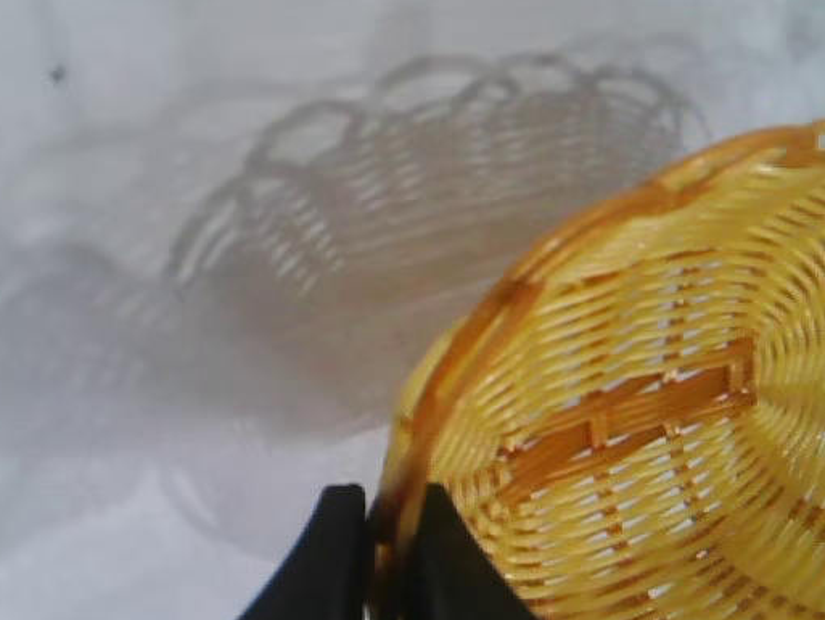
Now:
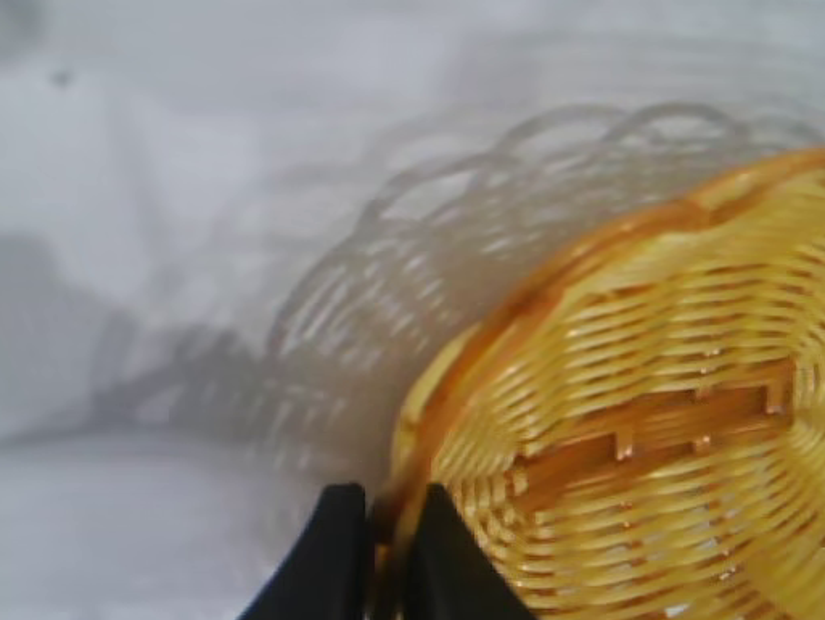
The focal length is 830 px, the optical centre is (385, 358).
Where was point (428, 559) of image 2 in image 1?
on the gripper
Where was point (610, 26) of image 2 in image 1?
out of view
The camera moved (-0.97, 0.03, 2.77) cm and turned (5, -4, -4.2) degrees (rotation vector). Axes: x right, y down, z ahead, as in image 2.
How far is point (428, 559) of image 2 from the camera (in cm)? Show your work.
Match in image 1: it moves with the camera, so can't triangulate
Estimated depth ≈ 9.6 cm
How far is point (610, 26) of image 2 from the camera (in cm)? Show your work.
Match in image 1: out of view, so can't triangulate
Estimated depth ≈ 15.2 cm
